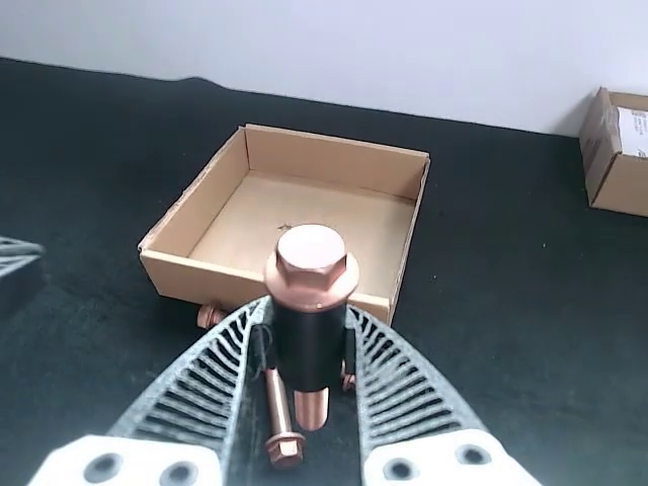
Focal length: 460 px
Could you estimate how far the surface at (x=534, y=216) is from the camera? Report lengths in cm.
around 36.5 centimeters
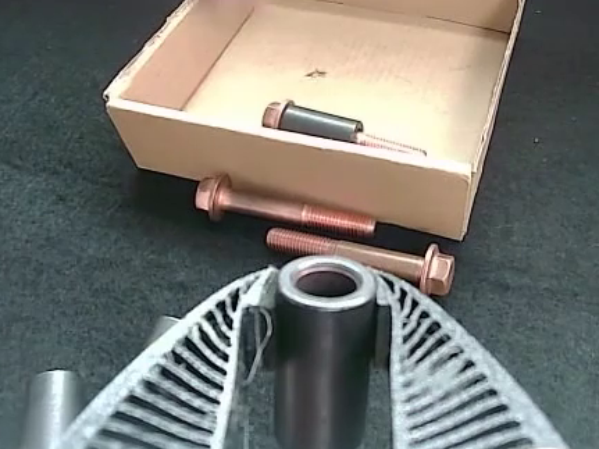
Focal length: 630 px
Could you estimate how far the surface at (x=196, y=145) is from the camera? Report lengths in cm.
around 26.1 centimeters
